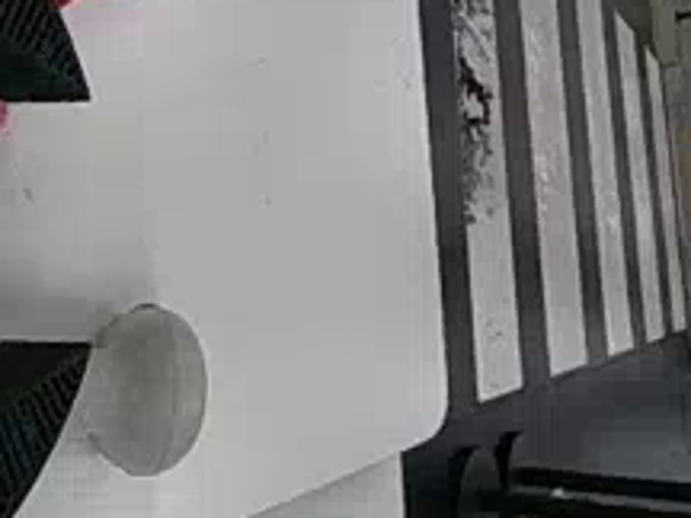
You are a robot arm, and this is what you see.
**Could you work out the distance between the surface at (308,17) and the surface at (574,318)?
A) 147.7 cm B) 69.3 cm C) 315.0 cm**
C)

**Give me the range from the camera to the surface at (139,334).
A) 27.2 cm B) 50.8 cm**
A)

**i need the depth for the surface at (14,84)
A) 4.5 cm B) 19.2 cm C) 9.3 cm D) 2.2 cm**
B)

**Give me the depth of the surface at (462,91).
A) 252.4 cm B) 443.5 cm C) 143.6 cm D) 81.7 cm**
A)

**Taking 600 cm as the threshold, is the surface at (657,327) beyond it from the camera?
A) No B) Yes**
A)

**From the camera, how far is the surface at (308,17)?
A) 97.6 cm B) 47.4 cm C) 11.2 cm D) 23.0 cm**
B)

